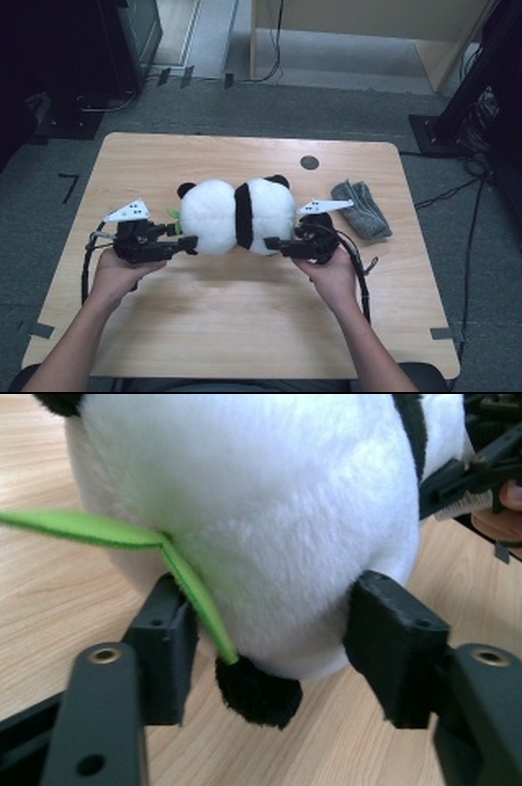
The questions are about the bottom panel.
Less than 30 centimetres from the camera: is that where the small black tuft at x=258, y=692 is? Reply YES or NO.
YES.
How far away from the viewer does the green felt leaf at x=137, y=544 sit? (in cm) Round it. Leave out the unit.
9
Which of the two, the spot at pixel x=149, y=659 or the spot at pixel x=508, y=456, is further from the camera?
spot at pixel x=508, y=456
